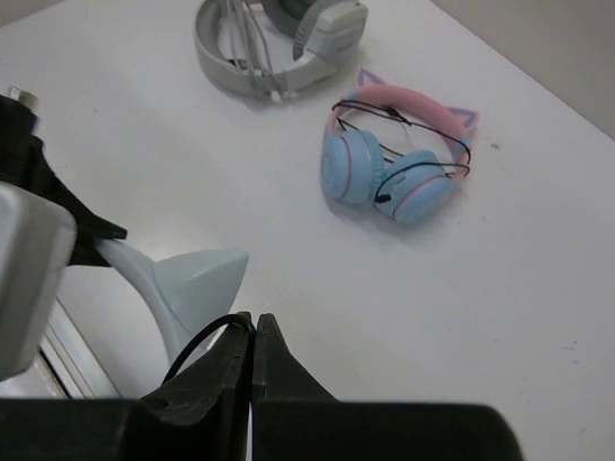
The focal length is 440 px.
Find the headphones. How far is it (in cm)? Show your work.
Position in the image: (326, 28)
Edge pixels: (196, 48), (355, 48)
Apparent span = 355 - 196 = 159 px
Physical span: about 20.7 cm
Distance from the camera = focal length * physical span / apparent span = 440 * 20.7 / 159 = 57.3 cm
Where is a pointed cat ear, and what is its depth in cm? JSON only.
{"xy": [366, 79], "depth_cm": 57.7}
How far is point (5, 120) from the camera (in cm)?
8.7
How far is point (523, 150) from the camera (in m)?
0.58
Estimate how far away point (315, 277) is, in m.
0.49
